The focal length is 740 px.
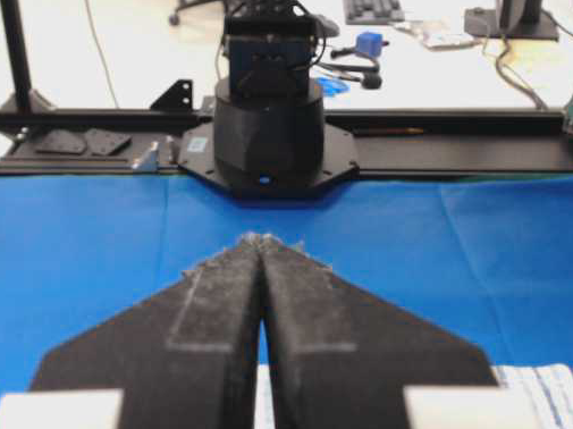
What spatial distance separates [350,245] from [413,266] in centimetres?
6.6

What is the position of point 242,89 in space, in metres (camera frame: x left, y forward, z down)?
(0.045, 0.742, -0.126)

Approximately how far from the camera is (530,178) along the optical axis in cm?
85.3

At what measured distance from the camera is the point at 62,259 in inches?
26.78

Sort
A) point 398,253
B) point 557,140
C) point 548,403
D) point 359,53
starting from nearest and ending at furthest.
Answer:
1. point 548,403
2. point 398,253
3. point 557,140
4. point 359,53

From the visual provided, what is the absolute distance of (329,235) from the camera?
730 millimetres

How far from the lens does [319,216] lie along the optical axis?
2.506ft

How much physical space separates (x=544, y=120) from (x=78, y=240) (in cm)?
60.3

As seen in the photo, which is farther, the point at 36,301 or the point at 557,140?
the point at 557,140

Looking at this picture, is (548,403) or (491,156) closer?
(548,403)

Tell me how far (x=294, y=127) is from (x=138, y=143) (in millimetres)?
243

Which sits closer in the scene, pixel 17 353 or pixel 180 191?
pixel 17 353

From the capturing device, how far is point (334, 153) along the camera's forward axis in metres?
0.84

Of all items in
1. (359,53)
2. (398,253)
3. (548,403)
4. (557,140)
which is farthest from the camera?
(359,53)

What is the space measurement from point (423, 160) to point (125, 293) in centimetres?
41.4

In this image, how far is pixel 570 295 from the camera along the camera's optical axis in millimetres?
654

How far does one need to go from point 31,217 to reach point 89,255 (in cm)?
10.2

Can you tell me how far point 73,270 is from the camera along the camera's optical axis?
0.67 metres

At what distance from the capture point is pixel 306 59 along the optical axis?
71.7cm

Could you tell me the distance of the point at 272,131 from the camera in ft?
2.50

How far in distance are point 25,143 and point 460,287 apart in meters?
0.56

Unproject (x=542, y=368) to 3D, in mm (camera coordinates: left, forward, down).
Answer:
(-196, 571, 118)

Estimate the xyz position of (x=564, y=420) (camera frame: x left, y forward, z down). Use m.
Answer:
(-0.195, 0.523, 0.145)
